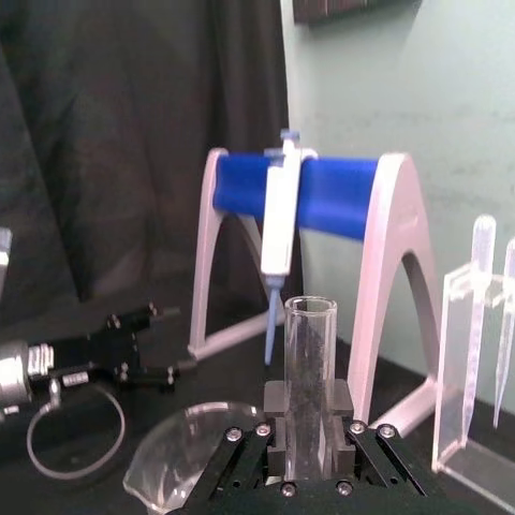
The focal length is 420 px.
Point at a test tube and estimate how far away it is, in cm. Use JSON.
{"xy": [311, 315], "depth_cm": 13.6}
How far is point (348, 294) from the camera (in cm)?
99.6
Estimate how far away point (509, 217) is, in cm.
66.7
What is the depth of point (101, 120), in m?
0.756
